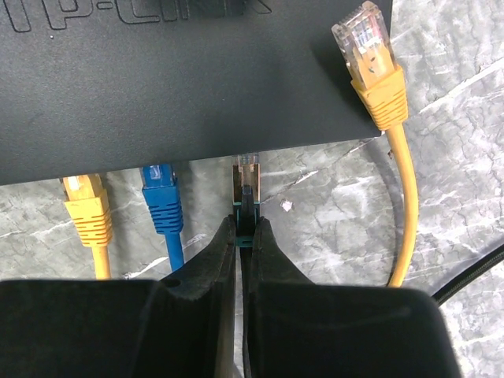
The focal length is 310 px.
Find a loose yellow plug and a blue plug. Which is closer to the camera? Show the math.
Loose yellow plug: pixel (373, 75), depth ≈ 9.0 cm
Blue plug: pixel (161, 201), depth ≈ 12.2 cm
Depths: 9.0 < 12.2
Answer: loose yellow plug
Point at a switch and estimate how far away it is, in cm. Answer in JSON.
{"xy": [181, 87], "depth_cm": 9.9}
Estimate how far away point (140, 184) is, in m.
0.14
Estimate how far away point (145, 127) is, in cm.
10.2
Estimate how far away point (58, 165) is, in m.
0.10
